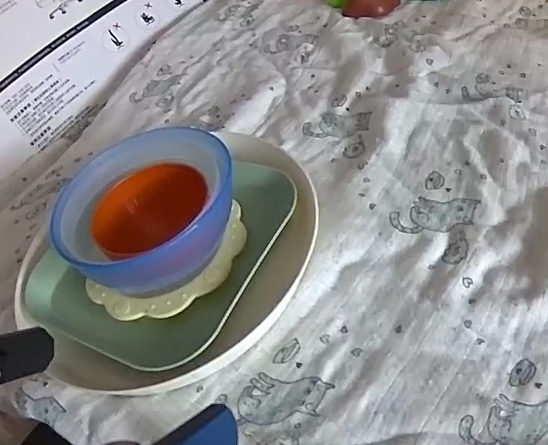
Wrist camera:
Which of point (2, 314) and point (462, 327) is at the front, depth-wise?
point (462, 327)
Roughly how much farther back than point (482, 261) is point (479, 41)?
~14.6 cm
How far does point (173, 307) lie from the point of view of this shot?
~27.5 cm
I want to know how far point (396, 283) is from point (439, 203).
~6.2 cm
